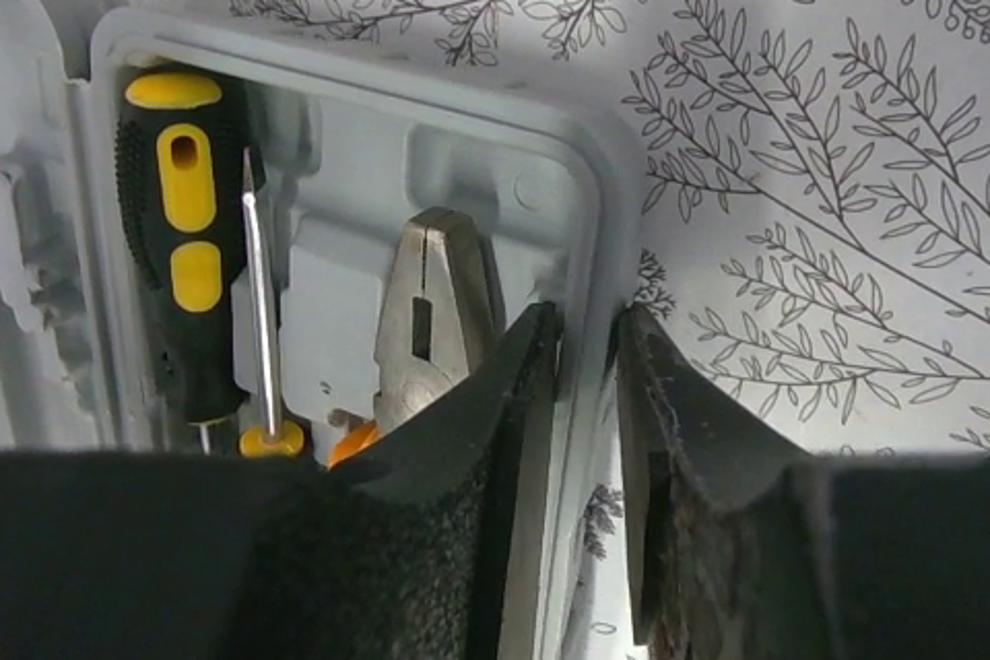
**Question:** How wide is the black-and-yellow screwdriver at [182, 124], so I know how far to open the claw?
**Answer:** 2.2 cm

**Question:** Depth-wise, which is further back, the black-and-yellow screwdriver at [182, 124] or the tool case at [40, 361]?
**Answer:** the tool case

